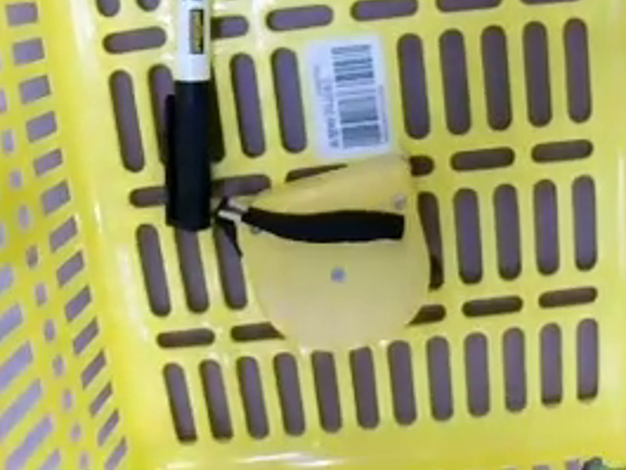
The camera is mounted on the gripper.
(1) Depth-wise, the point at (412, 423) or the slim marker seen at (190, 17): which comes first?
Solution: slim marker seen at (190, 17)
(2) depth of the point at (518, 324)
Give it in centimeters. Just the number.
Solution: 29.8
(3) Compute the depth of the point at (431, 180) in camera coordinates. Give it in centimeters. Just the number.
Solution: 28.5
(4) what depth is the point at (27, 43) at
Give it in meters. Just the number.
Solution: 0.251
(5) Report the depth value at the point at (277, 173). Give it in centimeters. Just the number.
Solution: 28.5
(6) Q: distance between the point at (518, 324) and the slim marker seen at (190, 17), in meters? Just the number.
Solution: 0.154
